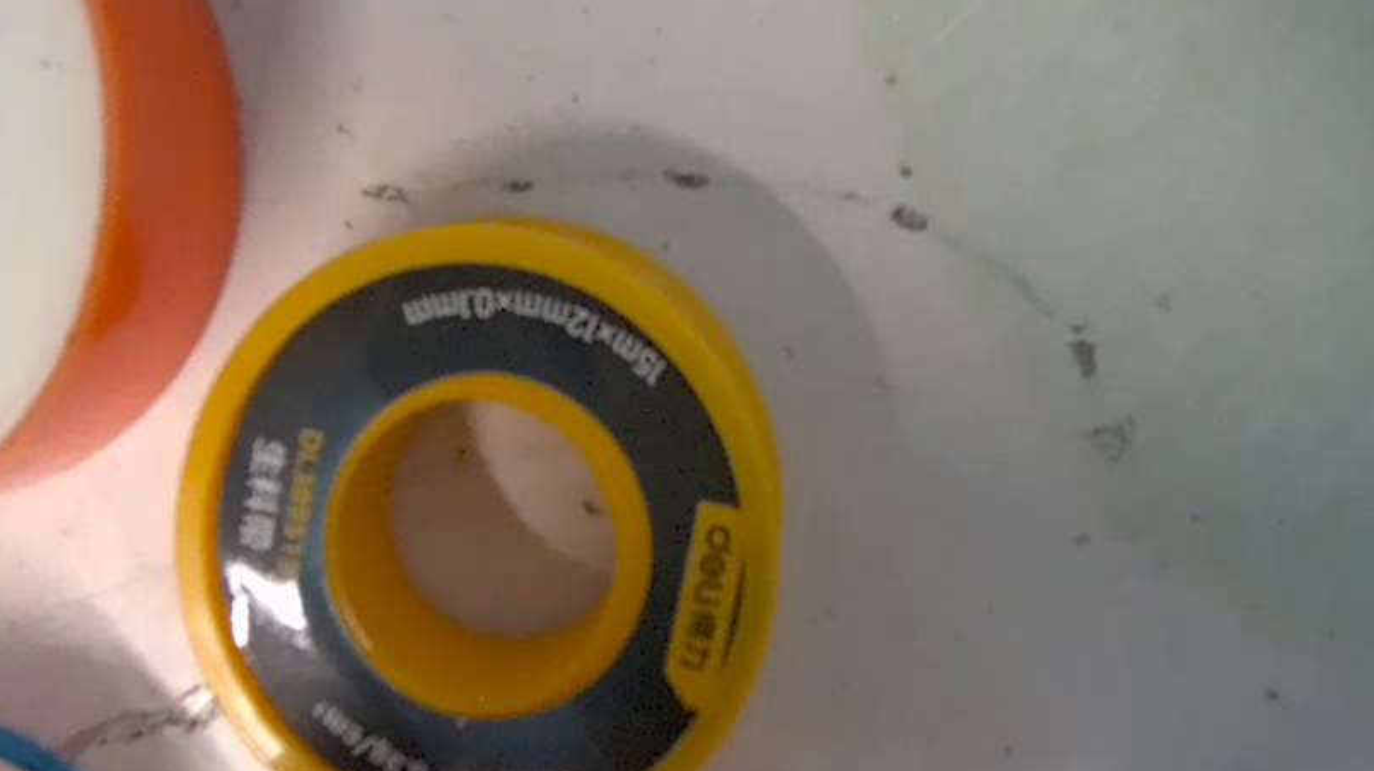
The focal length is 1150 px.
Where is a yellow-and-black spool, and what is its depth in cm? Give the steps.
Location: (419, 722)
Endpoints: (181, 575), (778, 471)
Size in the image = sqrt((778 - 181)**2 + (575 - 471)**2) = 606 px
Real size ~ 5.6 cm
Distance from the camera = focal length * real size / size in the image = 1150 * 5.6 / 606 = 10.6 cm
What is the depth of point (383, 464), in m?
0.114
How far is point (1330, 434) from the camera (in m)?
0.116
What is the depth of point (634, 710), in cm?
10.5
